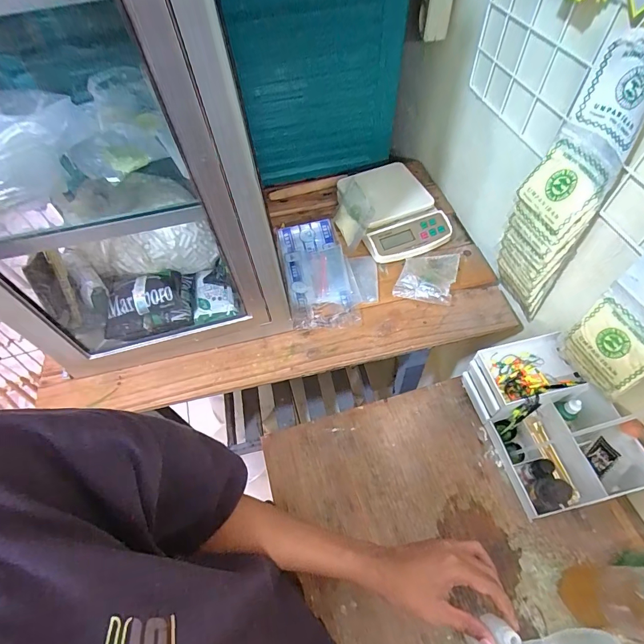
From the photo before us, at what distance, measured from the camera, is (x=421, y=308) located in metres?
0.64

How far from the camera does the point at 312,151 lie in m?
0.81

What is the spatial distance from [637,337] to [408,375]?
0.40 metres

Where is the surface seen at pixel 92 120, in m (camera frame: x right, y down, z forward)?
(-0.322, -0.283, 0.531)

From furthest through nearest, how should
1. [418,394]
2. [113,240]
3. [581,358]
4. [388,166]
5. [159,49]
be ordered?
1. [388,166]
2. [418,394]
3. [113,240]
4. [581,358]
5. [159,49]

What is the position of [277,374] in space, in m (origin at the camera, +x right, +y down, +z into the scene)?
(-0.070, 0.083, 0.595)

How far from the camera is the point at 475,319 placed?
2.047 feet

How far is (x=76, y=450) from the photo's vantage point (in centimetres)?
21.6

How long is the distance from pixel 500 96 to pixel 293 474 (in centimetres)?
64.9

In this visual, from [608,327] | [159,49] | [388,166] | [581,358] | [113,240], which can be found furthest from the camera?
[388,166]

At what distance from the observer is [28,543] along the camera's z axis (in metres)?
0.18

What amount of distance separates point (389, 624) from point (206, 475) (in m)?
0.35

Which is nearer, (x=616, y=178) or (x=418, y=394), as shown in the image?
(x=616, y=178)

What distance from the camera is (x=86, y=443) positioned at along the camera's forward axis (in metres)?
0.22

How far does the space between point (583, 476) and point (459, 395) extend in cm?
19.5

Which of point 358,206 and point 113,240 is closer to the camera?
point 113,240

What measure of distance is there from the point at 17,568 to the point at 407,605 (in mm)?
357

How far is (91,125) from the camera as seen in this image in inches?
20.81

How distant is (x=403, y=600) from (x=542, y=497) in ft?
0.83

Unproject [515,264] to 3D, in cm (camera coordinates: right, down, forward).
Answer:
(29.9, -9.0, 58.4)

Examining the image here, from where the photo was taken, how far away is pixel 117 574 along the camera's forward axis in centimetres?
19.8

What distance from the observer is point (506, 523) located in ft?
1.77

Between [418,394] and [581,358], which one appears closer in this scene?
[581,358]
